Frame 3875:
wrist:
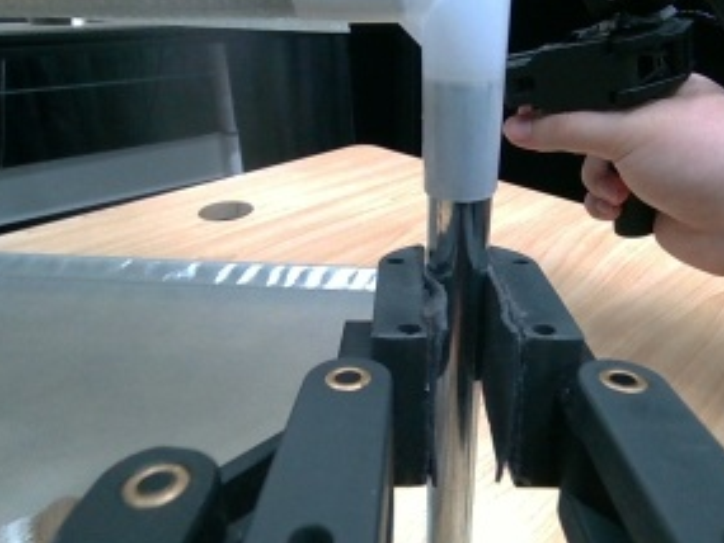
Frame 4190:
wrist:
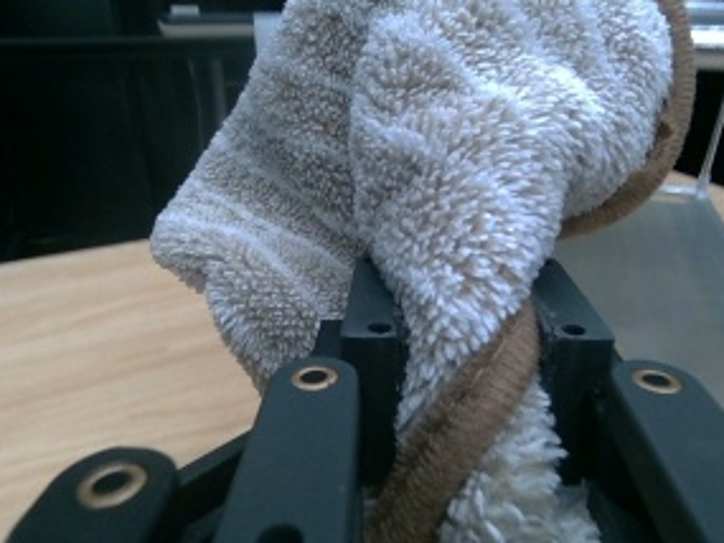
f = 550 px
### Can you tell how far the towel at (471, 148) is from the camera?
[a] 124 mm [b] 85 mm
b

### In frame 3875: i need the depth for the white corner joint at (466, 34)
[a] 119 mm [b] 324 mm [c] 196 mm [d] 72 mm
d

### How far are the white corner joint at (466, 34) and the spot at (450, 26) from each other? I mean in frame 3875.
2 mm

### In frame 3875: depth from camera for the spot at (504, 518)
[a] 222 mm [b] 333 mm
a

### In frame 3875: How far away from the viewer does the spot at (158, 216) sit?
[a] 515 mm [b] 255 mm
a

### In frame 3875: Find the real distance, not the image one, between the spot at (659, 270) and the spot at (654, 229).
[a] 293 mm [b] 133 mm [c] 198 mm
b

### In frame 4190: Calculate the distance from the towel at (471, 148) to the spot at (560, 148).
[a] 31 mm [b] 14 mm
b

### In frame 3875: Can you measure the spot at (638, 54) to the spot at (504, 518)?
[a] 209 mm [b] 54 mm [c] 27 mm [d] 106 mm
a

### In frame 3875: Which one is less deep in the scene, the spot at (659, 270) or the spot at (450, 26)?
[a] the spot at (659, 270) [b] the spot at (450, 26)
b

